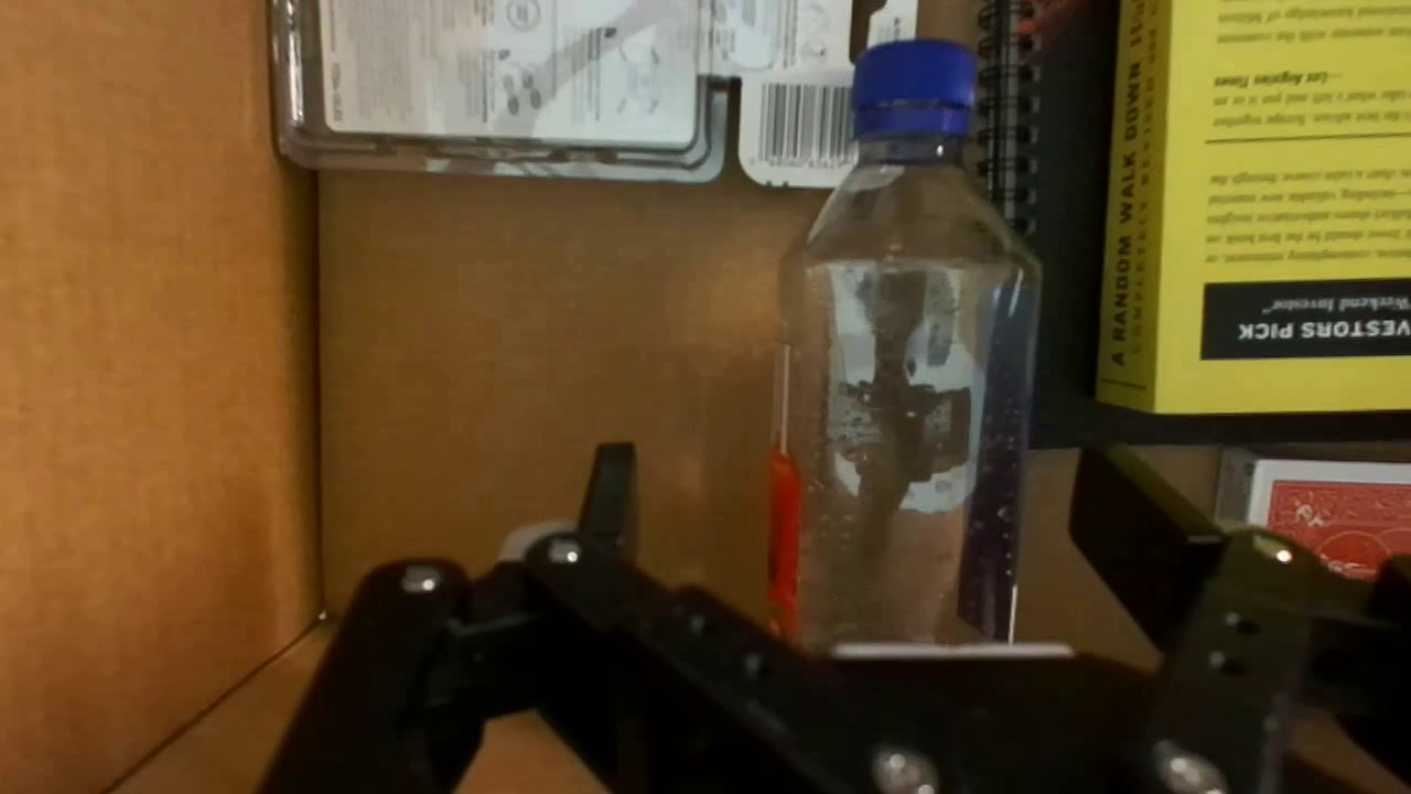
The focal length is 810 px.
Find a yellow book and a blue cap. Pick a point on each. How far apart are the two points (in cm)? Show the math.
Yellow book: at (1257, 279), depth ≈ 20.6 cm
Blue cap: at (913, 78), depth ≈ 19.2 cm
Gap in the image plane ≈ 10.2 cm
Depth gap = 20.6 − 19.2 = 1.4 cm
Total distance = √(gap in the image plane² + depth gap²) = √(10.2² + 1.4²) = 10.3 cm
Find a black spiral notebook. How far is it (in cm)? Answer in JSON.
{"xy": [1051, 36], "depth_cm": 22.8}
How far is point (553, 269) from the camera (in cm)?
25.0
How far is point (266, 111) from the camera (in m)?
0.22
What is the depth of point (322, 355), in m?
0.26
